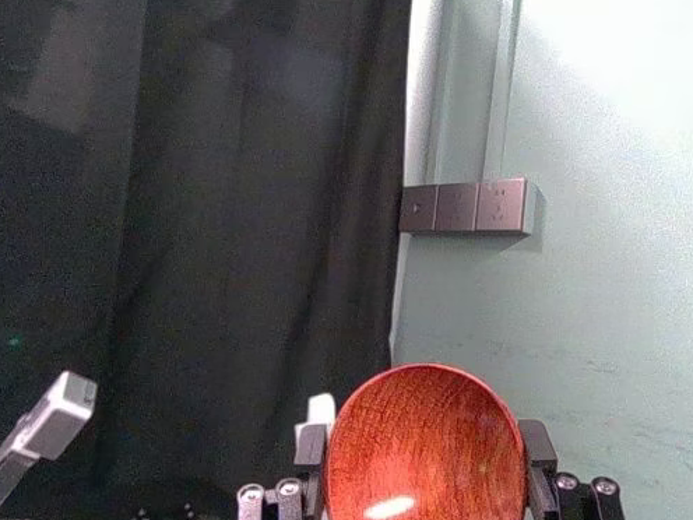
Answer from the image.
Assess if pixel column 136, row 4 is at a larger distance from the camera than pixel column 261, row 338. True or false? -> false
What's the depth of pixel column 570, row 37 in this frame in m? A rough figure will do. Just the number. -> 0.84
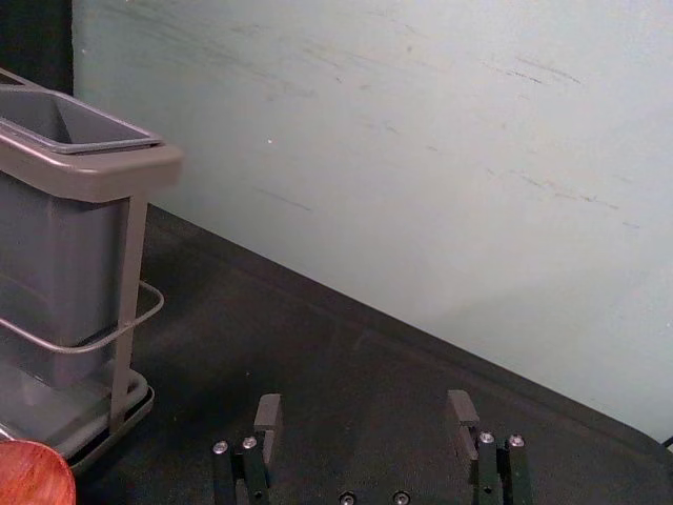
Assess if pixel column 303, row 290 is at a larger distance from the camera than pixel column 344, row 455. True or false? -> true
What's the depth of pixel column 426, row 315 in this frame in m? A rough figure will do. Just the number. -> 0.75
